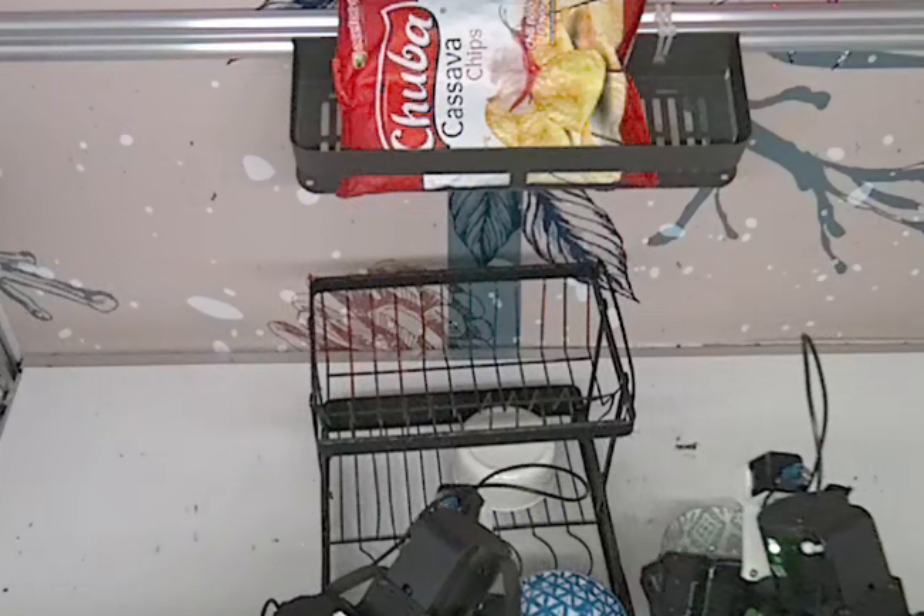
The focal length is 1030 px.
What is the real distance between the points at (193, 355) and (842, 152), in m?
0.769
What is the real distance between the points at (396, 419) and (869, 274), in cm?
57.7
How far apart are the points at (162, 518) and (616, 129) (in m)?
0.599
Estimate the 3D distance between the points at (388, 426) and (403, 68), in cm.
38.9
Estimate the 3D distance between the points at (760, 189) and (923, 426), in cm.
33.7
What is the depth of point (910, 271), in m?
1.201
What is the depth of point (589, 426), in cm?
83.8
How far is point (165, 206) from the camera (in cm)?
112.9
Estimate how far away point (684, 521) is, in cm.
97.6
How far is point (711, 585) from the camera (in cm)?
73.4
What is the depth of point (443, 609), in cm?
66.1
